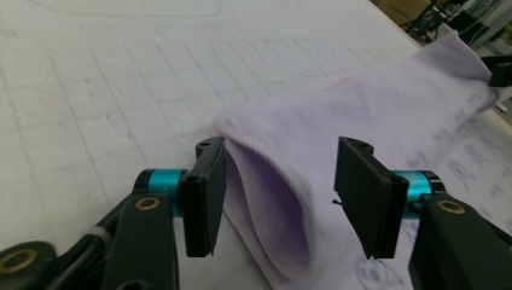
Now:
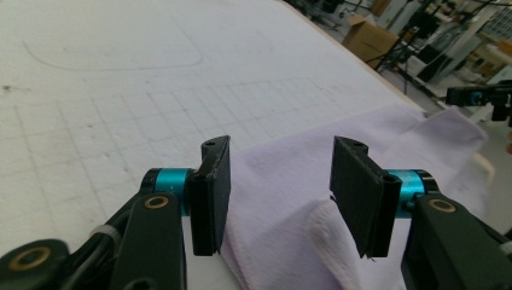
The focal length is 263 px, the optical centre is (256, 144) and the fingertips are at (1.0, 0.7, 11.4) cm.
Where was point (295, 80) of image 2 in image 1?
[325, 40]
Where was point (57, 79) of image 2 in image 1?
[48, 22]
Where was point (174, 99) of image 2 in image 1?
[187, 54]
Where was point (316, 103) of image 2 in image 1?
[348, 68]
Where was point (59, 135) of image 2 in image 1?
[50, 90]
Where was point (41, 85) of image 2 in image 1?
[29, 28]
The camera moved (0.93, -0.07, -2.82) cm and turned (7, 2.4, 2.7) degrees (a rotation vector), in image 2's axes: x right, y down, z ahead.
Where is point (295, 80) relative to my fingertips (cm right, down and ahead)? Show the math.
Same point in image 1: (325, 40)
Lens distortion: small
Without the rotation = (325, 40) rotated by (-7, -2.4, -2.7) degrees = (307, 74)
Shift in x = 307 - 295 = 12 px
Pixels from centre = 307 - 256 = 51 px
Depth = (focal length · move right - pixels from centre · move ahead) / shift = (263 · 0.93 - 51 · (-2.82)) / 12 = (244.59 - (-143.82)) / 12 = 388.41 / 12 = 32.4 cm
Right of the camera = (x - centre x) · depth / focal length = (295 - 256) · 32.4 / 263 = 4.8 cm
Down from the camera = (y - centre y) · depth / focal length = (80 - 144) · 32.4 / 263 = -7.9 cm
Offset = (right, down, depth) - fingertips = (4.8, -7.9, 32.4) - (1.0, 0.7, 11.4) = (3.8, -8.6, 21.0) cm
Between the fingers? no
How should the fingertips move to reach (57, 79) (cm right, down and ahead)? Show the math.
Same point in image 1: (48, 22)
Lens distortion: small
Without the rotation = (48, 22) rotated by (-7, -2.4, -2.7) degrees = (35, 66)
Shift in x = 35 - 57 = -22 px
Pixels from centre = 35 - 256 = -221 px
Depth = (focal length · move right - pixels from centre · move ahead) / shift = (263 · 0.93 - (-221) · (-2.82)) / (-22) = (244.59 - 623.22) / (-22) = -378.63 / (-22) = 17.2 cm
Right of the camera ≈ -13.2 cm
Down from the camera ≈ -4.4 cm
Offset = (right, down, depth) - fingertips = (-13.2, -4.4, 17.2) - (1.0, 0.7, 11.4) = (-14.2, -5.1, 5.8) cm
Between the fingers? no
